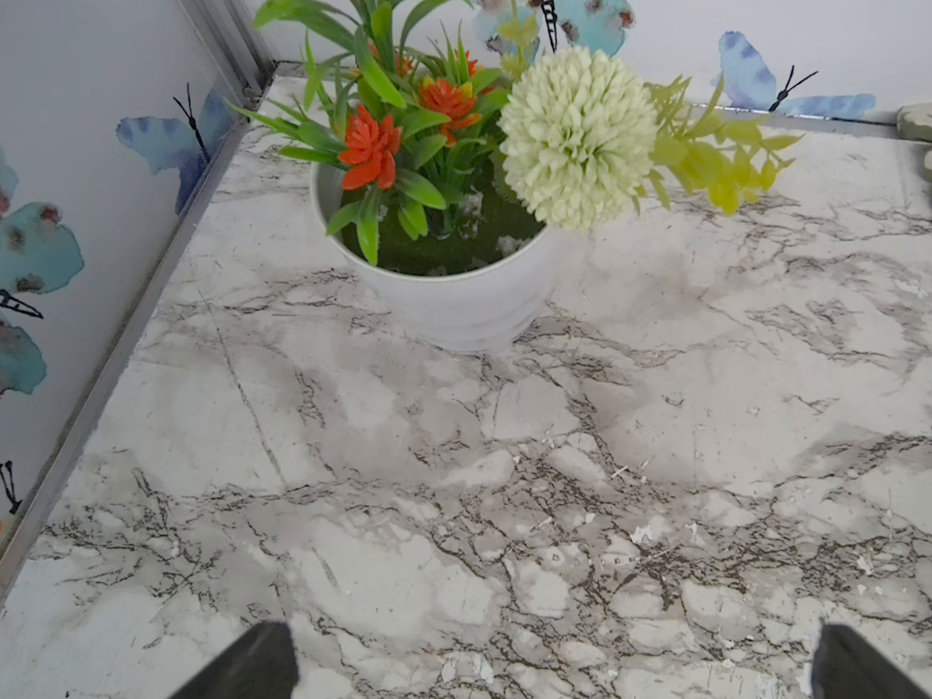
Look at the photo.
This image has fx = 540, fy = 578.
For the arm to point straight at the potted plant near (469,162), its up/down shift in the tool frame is 1.9 in up.
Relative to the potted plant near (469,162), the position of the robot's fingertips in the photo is lower.
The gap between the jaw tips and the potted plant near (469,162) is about 7.4 in.
